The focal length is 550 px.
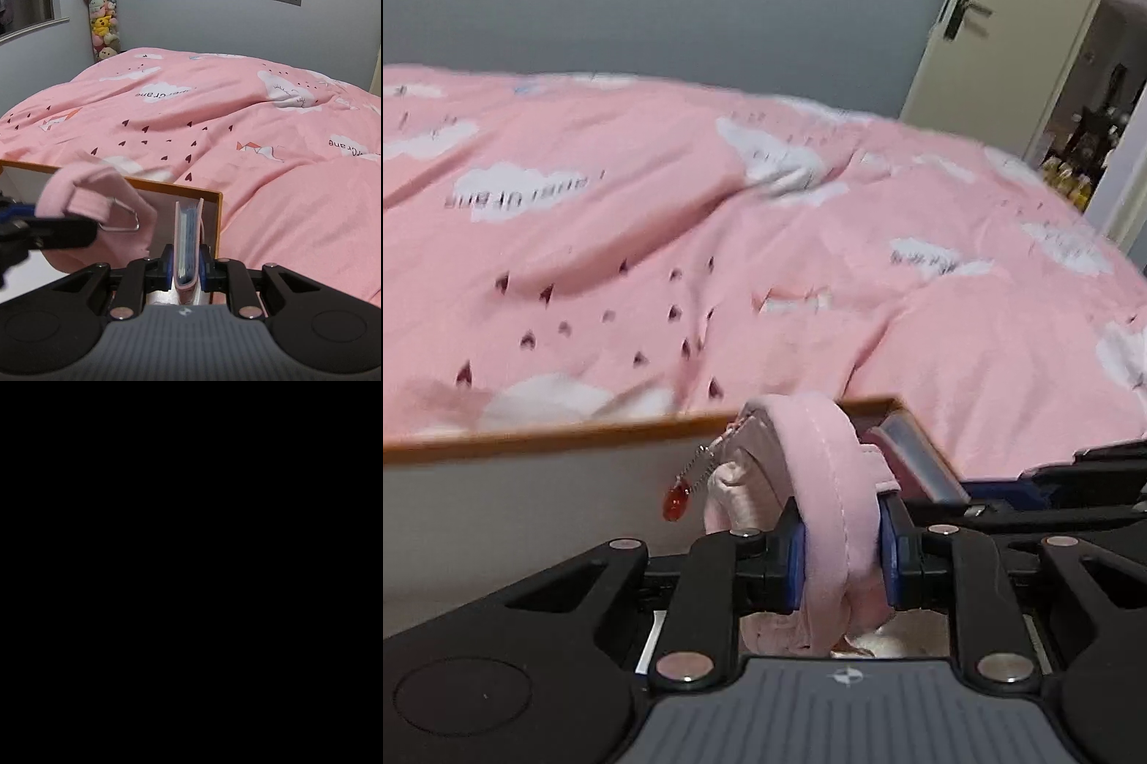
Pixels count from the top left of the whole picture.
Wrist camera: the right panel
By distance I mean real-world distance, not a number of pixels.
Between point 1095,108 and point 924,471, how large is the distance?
5127mm

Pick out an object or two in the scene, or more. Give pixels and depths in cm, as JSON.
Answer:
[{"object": "pink fabric pouch", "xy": [822, 496], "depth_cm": 13.1}, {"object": "open door", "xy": [991, 12], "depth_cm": 166.4}]

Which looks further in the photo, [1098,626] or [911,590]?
[911,590]

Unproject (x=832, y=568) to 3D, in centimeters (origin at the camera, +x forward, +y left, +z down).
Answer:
(12.8, -1.6, 4.6)

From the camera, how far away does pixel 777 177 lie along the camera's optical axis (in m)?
0.68

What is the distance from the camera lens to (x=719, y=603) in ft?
0.25

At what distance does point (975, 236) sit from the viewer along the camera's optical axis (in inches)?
30.68

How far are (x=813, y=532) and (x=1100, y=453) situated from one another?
135mm

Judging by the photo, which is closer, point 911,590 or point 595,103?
point 911,590

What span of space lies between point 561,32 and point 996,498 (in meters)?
1.92

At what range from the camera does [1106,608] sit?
6.1cm

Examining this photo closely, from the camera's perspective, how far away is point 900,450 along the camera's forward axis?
232mm

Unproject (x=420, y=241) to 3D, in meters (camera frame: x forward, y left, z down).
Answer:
(0.401, 0.309, -0.120)

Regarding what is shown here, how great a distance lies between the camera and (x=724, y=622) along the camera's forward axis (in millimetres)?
71

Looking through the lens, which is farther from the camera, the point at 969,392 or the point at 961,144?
the point at 961,144

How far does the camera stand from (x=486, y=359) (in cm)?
29.2

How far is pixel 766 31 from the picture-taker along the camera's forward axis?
65.45 inches

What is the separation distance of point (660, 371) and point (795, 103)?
99.4 cm
